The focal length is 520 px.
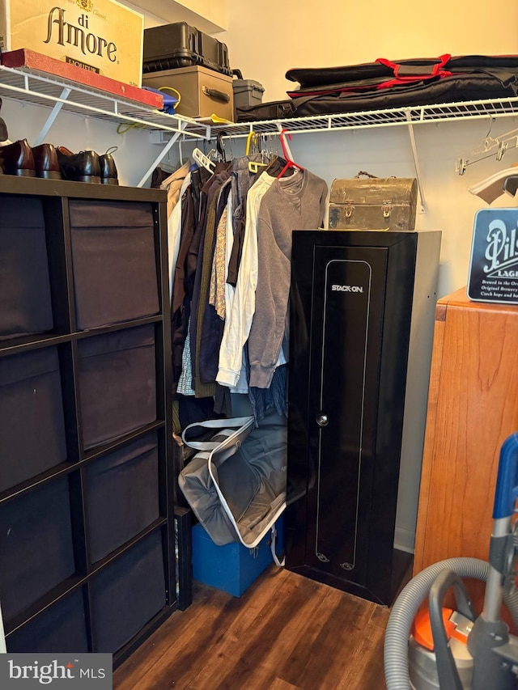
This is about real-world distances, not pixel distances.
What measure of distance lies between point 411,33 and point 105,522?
2.10 meters

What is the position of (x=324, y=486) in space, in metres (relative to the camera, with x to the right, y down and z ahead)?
(0.26, 0.55, 2.00)

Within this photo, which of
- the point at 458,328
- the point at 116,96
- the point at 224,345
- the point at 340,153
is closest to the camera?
the point at 458,328

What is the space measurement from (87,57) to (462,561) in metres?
1.65

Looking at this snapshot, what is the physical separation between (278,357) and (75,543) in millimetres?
942

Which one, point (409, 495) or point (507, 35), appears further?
point (409, 495)

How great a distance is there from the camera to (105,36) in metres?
1.56

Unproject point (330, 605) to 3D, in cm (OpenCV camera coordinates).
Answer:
(27, 100, 197)

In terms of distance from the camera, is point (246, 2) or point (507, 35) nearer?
point (507, 35)

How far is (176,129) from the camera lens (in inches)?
80.4

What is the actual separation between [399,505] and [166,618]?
3.57 ft

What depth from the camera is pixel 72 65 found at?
4.71 feet

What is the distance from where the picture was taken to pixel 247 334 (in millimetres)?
1874

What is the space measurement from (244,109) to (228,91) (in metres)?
0.11

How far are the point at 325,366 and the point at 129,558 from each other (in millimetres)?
930

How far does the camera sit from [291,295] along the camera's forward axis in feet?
6.31

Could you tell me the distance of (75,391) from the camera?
137 centimetres

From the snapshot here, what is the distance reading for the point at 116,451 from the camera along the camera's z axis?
157 centimetres

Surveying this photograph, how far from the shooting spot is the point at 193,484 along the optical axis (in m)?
1.90

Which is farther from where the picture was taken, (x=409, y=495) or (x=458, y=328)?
(x=409, y=495)

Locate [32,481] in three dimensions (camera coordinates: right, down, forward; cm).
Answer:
(-57, 34, 130)

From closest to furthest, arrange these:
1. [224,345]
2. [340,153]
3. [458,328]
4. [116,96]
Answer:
1. [458,328]
2. [116,96]
3. [224,345]
4. [340,153]

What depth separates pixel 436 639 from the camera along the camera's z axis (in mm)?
949
